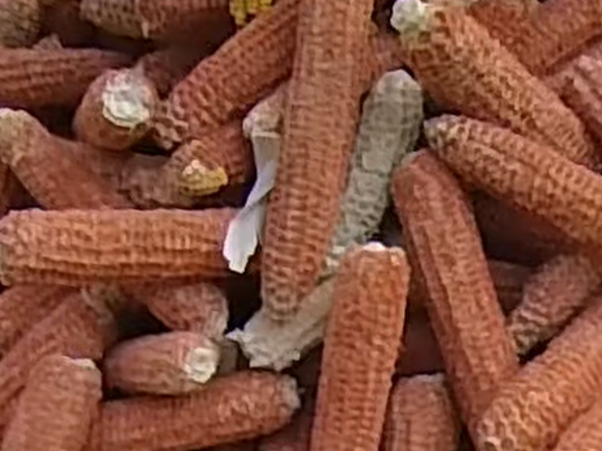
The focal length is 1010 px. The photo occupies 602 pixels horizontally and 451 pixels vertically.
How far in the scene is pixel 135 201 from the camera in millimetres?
488

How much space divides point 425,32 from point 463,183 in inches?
2.73

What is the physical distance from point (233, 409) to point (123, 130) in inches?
5.24

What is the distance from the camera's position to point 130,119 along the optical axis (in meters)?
0.45

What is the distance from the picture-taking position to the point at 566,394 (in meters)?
0.39

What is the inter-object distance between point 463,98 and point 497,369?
0.12 meters

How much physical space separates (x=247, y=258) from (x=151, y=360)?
0.06 metres

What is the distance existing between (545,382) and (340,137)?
0.14m

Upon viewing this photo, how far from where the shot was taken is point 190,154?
45.6cm

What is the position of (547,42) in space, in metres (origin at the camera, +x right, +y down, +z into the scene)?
(0.121, -0.090, 0.488)

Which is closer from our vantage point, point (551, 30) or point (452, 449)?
point (452, 449)

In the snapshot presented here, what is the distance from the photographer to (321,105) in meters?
0.44

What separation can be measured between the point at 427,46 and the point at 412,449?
0.564 ft

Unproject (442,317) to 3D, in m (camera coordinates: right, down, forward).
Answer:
(0.061, 0.040, 0.433)

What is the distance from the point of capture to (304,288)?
1.441ft

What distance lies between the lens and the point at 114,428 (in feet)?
1.54

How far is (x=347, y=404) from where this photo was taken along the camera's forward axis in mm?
418

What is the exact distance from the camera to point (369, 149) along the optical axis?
0.46 metres

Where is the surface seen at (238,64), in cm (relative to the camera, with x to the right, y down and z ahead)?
(-2.9, -7.5, 47.0)

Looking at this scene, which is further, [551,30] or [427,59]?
[551,30]

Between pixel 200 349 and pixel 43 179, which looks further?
pixel 43 179
